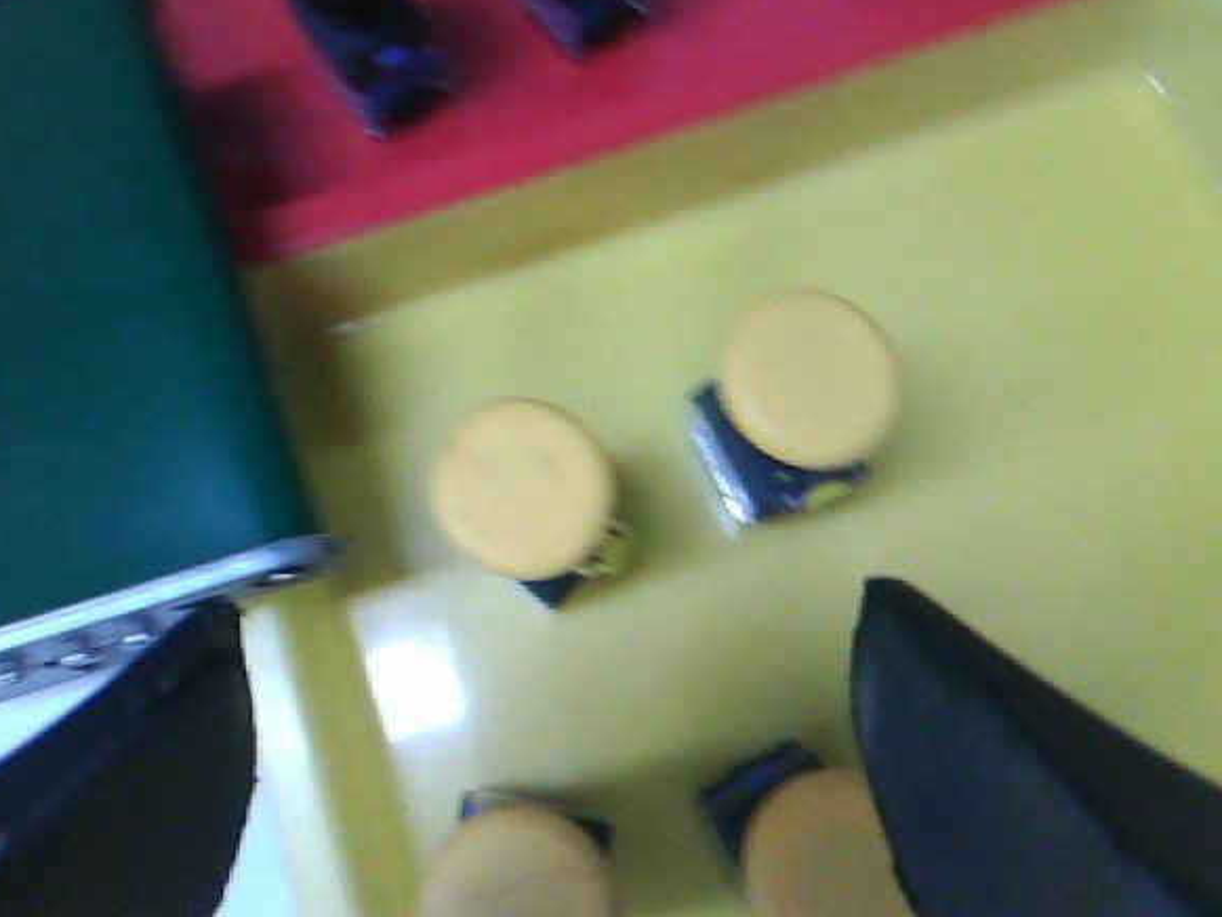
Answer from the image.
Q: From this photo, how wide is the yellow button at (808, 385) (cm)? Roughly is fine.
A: 4 cm
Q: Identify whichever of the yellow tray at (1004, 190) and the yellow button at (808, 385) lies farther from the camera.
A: the yellow tray
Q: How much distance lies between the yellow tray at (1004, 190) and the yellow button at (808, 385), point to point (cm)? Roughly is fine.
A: 14 cm
